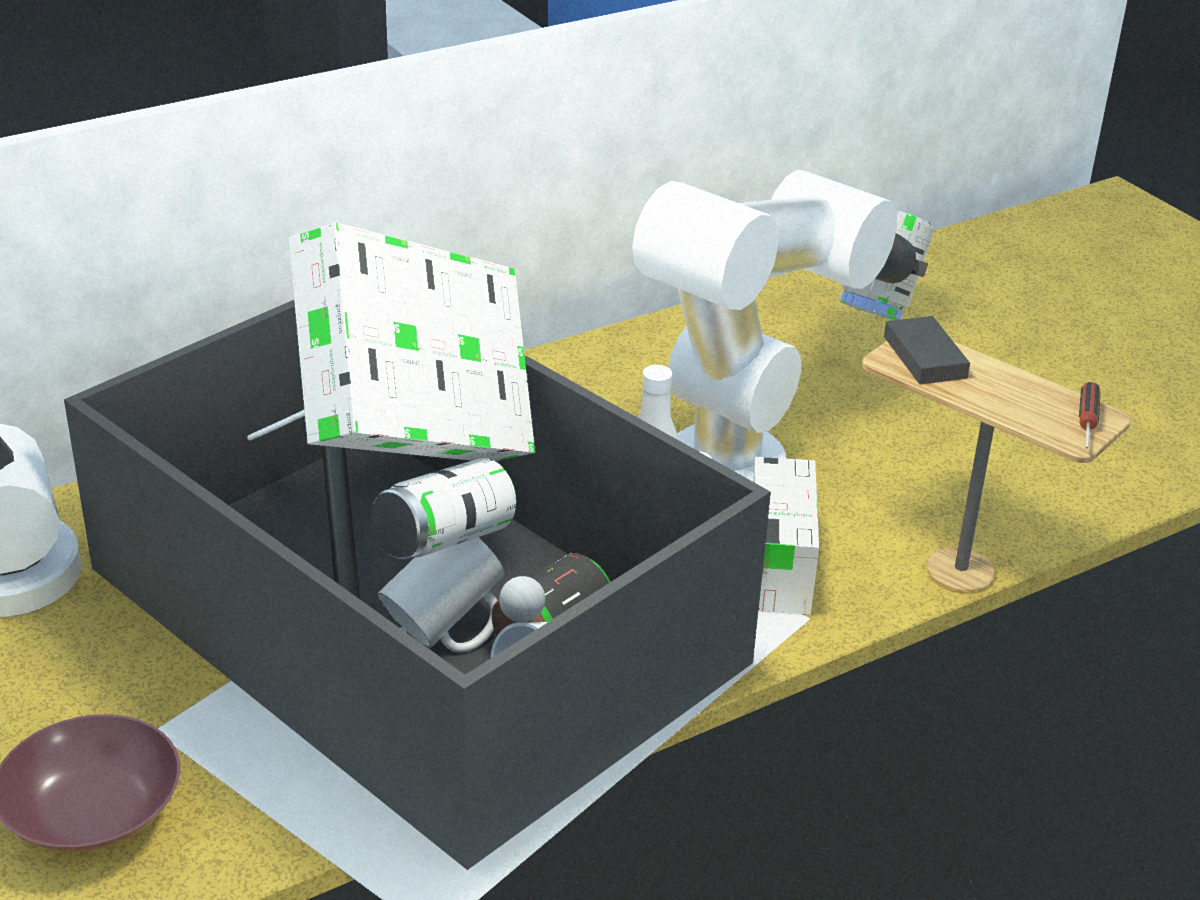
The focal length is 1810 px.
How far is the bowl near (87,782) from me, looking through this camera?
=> 1.70 meters, roughly.
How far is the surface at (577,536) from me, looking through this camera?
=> 1.98 meters, roughly.
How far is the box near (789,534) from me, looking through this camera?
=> 1.90 meters, roughly.
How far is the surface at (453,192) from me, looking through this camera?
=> 2.25 meters, roughly.
